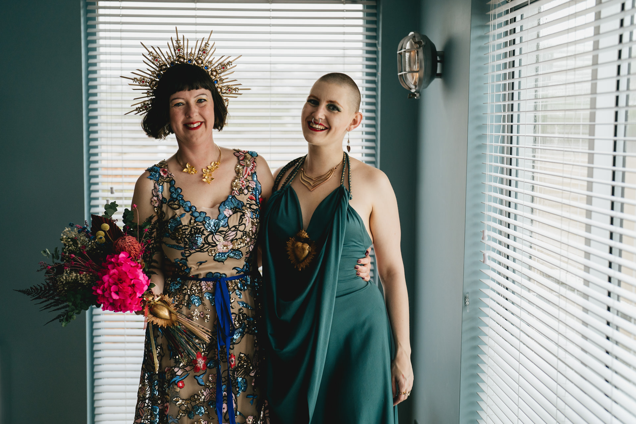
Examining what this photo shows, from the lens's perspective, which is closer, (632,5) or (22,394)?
(632,5)

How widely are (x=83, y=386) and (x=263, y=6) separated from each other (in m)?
2.50

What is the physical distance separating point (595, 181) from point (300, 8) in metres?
2.06

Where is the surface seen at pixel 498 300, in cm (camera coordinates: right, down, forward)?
(71, 35, 177)

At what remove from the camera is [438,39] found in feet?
7.34

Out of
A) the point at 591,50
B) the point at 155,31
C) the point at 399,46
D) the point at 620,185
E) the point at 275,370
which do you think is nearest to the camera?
the point at 620,185

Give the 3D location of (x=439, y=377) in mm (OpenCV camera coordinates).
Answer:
(608, 828, 2252)

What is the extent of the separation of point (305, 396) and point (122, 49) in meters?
2.24

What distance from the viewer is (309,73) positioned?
2713mm

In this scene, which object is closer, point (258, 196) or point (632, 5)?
point (632, 5)

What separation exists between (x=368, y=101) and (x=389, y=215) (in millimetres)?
1207

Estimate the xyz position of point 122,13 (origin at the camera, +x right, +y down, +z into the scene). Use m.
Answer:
(-1.14, -1.16, 2.63)

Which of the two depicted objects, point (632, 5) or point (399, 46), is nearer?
point (632, 5)

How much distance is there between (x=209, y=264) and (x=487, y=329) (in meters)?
1.18

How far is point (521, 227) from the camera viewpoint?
1604mm

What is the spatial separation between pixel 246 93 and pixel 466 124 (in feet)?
4.52

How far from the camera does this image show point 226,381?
171 cm

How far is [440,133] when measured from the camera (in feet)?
7.34

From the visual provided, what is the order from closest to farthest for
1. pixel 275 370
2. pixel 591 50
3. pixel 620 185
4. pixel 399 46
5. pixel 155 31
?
pixel 620 185, pixel 591 50, pixel 275 370, pixel 399 46, pixel 155 31

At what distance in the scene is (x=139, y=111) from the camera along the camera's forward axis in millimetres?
1828

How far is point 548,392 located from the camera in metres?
1.44

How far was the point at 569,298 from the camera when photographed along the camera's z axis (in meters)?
1.33

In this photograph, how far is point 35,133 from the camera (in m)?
2.56
